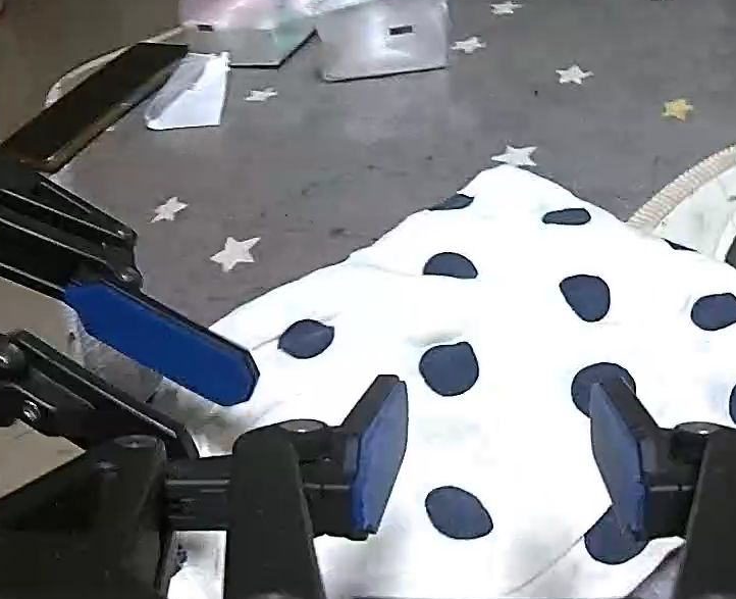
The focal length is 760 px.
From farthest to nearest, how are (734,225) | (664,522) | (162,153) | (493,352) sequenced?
(162,153), (734,225), (493,352), (664,522)

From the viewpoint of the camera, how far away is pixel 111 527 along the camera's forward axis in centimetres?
7.6

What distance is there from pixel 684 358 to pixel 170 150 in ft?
1.16

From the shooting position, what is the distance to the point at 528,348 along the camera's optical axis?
0.25 m

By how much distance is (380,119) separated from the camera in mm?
457

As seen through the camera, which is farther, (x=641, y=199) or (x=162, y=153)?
(x=162, y=153)

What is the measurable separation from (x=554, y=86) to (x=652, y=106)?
0.215 feet

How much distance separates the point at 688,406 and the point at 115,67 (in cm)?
52.2

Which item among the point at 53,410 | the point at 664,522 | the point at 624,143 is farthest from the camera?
the point at 624,143

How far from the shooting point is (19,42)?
2765 millimetres

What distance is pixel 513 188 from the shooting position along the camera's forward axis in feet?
1.09

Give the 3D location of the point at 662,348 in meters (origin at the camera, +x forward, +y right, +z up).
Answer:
(0.245, 0.099, -0.018)

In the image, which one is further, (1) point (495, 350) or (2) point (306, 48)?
(2) point (306, 48)

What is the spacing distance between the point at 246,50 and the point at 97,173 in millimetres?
146

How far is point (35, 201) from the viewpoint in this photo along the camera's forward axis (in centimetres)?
23.2

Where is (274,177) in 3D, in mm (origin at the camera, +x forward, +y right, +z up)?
(430, -54, 69)

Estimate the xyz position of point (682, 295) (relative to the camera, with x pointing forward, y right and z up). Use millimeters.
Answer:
(269, 117, 0)

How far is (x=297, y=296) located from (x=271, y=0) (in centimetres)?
32.1

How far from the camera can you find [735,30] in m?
0.47

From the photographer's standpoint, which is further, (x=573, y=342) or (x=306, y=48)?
(x=306, y=48)

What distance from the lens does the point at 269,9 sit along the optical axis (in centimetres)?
51.8

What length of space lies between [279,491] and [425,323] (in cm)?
18.0

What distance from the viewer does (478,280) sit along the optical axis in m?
0.28
